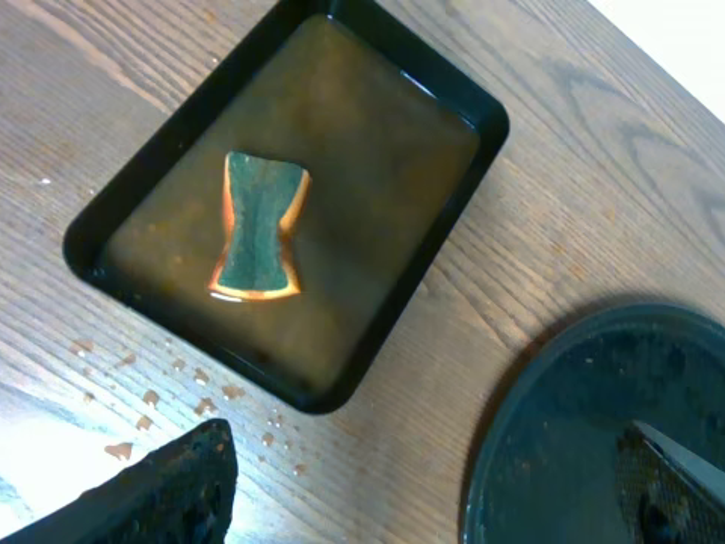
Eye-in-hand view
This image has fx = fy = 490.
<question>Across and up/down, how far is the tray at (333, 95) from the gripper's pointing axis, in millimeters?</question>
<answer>Move 70 millimeters left and 29 millimeters up.</answer>
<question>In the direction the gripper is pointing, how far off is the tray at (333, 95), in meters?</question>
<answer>0.325 meters more.</answer>
